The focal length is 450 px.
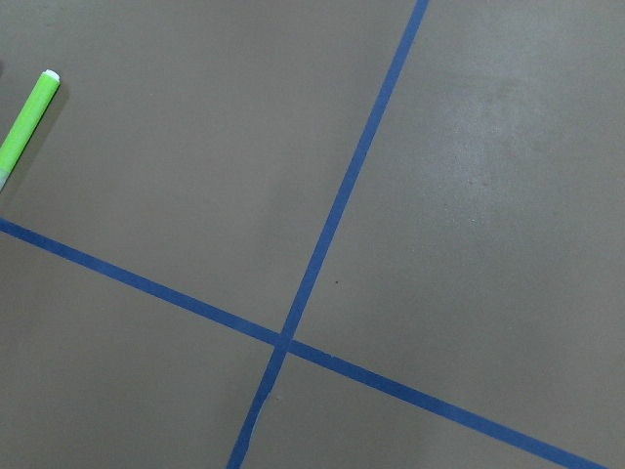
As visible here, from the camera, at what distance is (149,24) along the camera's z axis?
0.417 metres

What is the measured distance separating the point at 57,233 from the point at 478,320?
347 millimetres

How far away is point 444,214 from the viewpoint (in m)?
0.351

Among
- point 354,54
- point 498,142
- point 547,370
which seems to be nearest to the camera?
point 547,370

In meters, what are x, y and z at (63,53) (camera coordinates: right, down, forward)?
(-0.232, -0.168, 0.420)

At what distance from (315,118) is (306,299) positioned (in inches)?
5.95

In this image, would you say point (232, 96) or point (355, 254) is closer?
point (355, 254)

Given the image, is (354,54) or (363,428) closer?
(363,428)

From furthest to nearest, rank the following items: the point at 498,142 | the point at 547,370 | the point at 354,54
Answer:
1. the point at 354,54
2. the point at 498,142
3. the point at 547,370

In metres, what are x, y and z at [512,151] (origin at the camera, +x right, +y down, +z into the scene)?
(0.158, -0.064, 0.357)

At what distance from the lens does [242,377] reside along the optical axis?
0.339 metres

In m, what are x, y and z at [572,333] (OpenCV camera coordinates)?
(0.187, 0.072, 0.323)

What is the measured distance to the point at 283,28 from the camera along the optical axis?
1.319 ft

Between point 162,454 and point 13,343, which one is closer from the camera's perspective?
point 162,454

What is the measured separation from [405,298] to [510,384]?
0.093m

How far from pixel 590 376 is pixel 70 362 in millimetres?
388

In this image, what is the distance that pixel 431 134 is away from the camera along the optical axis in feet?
1.205

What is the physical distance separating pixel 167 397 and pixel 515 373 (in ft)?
0.840

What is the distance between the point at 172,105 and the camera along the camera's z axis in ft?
1.299

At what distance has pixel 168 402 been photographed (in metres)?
0.340

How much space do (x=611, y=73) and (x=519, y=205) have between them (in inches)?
5.41

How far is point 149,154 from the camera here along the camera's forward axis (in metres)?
0.387

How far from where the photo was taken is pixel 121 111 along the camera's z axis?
39.9cm
